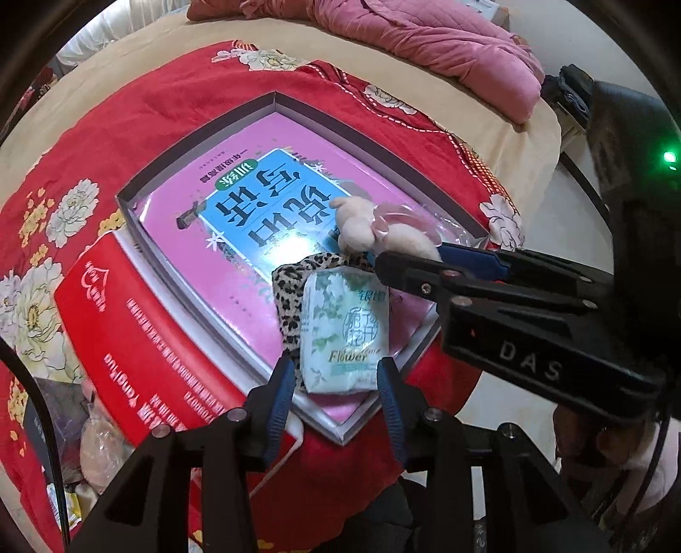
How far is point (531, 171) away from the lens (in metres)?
0.33

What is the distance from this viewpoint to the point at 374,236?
0.14m

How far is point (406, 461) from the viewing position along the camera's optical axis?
6.1 cm

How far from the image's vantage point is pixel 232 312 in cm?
19.0

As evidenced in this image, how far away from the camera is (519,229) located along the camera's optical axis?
0.27 metres

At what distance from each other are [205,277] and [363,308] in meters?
0.13

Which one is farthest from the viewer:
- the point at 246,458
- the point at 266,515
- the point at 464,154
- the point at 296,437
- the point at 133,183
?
the point at 464,154

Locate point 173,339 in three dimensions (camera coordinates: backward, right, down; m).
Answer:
(-0.109, -0.080, 0.020)

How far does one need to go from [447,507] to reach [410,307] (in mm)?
179

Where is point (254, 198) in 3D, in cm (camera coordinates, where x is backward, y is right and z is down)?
(-22.1, -7.7, -9.2)

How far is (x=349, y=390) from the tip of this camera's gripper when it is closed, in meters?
0.03

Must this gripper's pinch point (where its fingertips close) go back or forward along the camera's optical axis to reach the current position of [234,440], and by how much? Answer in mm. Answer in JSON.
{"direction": "back", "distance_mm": 66}

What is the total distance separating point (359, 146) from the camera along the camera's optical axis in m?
0.24

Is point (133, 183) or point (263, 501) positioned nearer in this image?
point (263, 501)

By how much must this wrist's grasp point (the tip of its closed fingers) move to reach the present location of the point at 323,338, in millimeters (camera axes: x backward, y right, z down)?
(-20, -9, -11)

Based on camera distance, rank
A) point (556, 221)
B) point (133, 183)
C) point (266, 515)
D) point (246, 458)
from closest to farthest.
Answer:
point (246, 458)
point (266, 515)
point (133, 183)
point (556, 221)

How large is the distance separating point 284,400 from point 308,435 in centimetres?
9.7

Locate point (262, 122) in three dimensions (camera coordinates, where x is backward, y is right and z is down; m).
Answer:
(-0.251, -0.090, -0.208)

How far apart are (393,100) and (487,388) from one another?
0.83 metres

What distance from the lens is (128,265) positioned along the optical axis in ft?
0.38

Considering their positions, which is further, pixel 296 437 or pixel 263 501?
pixel 263 501

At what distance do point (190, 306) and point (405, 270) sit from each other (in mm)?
146

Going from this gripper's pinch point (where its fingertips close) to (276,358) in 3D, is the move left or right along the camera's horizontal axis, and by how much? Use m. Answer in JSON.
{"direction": "left", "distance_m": 0.046}

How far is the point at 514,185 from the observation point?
0.30 meters

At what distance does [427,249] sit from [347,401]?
0.12 m

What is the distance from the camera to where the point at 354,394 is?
0.18m

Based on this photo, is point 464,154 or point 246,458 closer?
point 246,458
